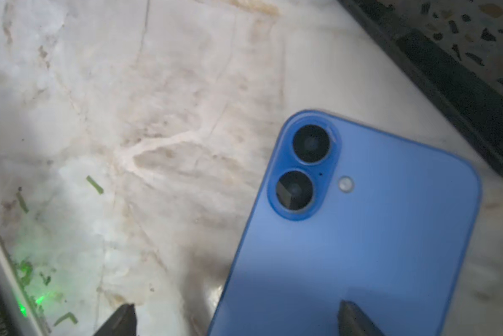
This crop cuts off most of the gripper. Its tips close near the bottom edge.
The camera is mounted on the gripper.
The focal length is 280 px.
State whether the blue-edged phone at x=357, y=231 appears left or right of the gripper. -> Right
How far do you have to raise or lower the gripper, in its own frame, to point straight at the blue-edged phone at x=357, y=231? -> Up 0.8 in
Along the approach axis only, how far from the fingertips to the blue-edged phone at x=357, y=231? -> 0.7 in
